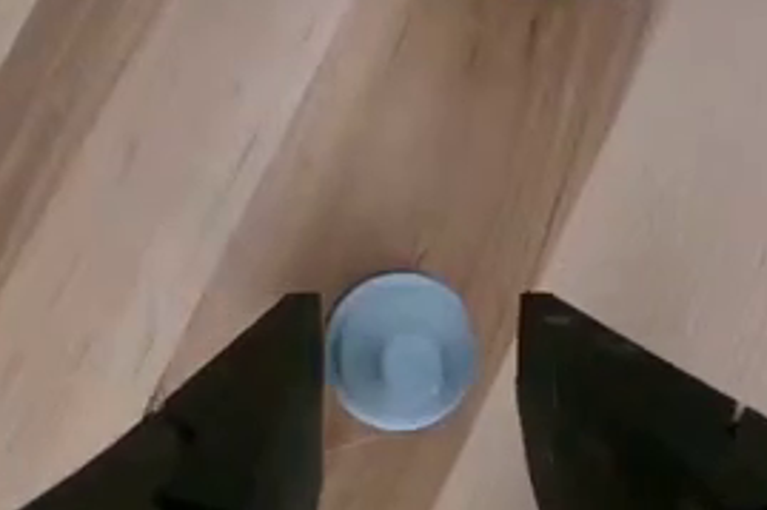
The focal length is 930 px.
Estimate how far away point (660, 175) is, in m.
0.14
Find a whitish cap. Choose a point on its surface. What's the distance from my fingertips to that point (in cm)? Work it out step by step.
Where the fingertips would meet: at (428, 327), depth: about 10.9 cm
Whitish cap: at (400, 354), depth: about 9.9 cm
Forward = object depth - fingertip depth = 9.9 - 10.9 = -1.0 cm
Right of the fingertips: about -0.4 cm
Down from the fingertips: about 0.1 cm
Total distance = sqrt(forward^2 + right^2 + down^2) = sqrt((-1.0)^2 + (-0.4)^2 + 0.1^2) = 1.1 cm
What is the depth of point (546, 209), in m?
0.14
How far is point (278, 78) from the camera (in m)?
0.14
